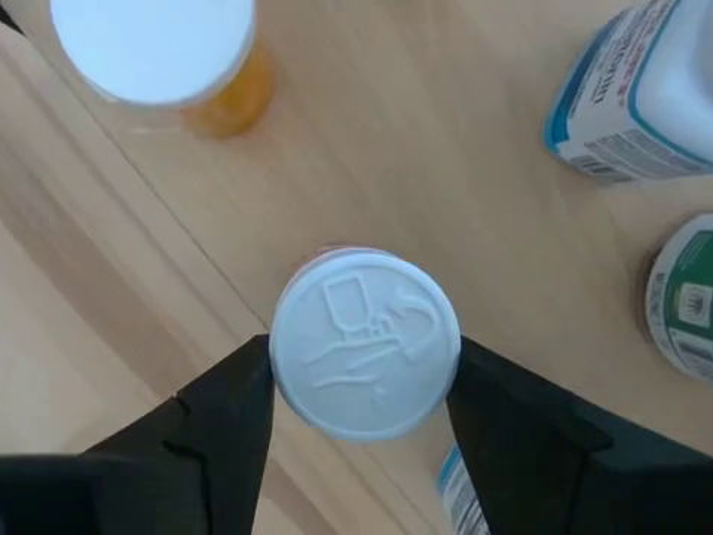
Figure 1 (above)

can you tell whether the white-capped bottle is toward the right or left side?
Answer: right
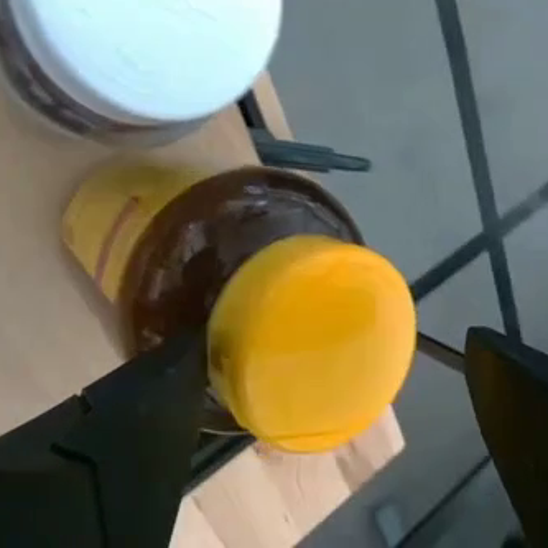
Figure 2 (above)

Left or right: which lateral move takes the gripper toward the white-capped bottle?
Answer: left
